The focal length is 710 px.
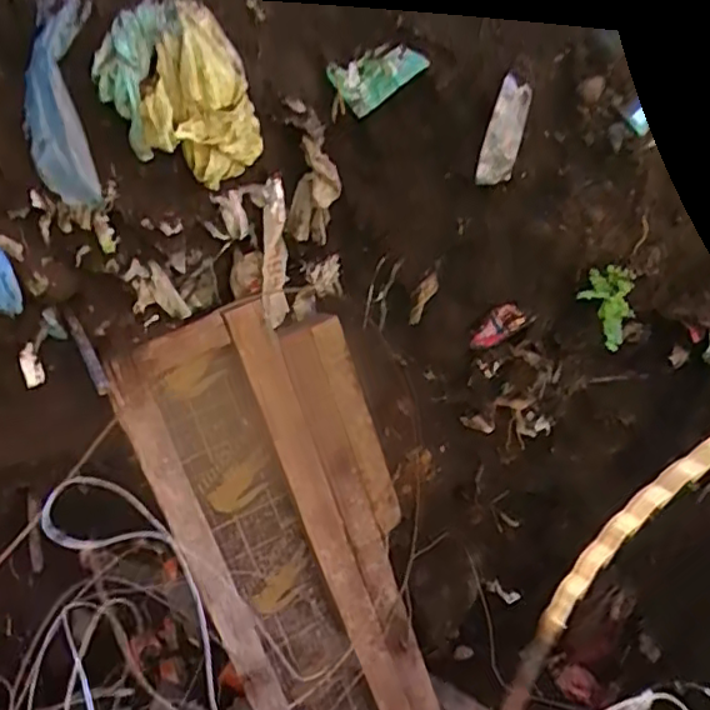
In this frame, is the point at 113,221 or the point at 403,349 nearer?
the point at 113,221

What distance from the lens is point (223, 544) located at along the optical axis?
959mm

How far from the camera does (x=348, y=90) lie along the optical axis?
80.2 cm

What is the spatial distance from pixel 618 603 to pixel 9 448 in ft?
3.187

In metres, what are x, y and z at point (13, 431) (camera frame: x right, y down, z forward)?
(-0.420, 0.094, 0.874)

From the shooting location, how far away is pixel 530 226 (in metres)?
0.793

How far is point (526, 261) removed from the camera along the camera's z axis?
0.829 m

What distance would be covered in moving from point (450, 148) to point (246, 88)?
24.5cm

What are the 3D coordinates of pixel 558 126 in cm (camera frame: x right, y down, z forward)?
(22.4, -25.2, 78.6)

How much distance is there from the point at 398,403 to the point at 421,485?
14.8 cm

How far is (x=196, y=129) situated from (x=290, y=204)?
0.164 metres

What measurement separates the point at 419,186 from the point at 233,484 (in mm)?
456

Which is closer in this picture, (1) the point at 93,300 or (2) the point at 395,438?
(1) the point at 93,300

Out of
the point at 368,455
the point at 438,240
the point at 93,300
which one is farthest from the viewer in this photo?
the point at 368,455

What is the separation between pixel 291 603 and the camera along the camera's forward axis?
3.265 ft

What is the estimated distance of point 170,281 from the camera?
81.3 centimetres

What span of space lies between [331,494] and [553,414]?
0.336 m

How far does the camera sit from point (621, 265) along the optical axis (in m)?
0.802

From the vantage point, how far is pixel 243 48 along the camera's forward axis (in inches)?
32.03

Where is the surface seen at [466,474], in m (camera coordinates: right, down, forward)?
(0.171, 0.183, 1.089)

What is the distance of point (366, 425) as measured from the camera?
38.69 inches

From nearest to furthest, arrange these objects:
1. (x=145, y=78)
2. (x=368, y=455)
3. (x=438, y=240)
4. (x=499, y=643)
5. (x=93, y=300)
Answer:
(x=145, y=78)
(x=93, y=300)
(x=438, y=240)
(x=368, y=455)
(x=499, y=643)

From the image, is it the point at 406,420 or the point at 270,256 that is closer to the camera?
the point at 270,256
